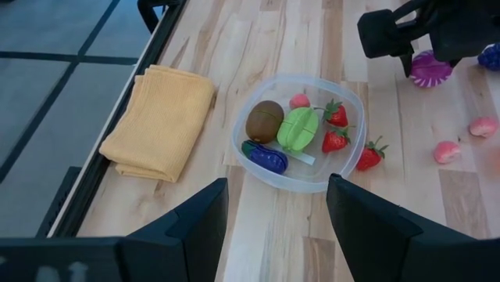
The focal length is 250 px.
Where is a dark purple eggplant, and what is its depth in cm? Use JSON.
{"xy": [266, 157], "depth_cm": 34.2}
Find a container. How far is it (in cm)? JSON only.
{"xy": [322, 91], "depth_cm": 38.4}
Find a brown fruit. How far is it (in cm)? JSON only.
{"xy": [266, 116], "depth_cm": 35.3}
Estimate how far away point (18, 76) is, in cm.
187.6
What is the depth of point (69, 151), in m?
1.464
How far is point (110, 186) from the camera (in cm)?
39.3
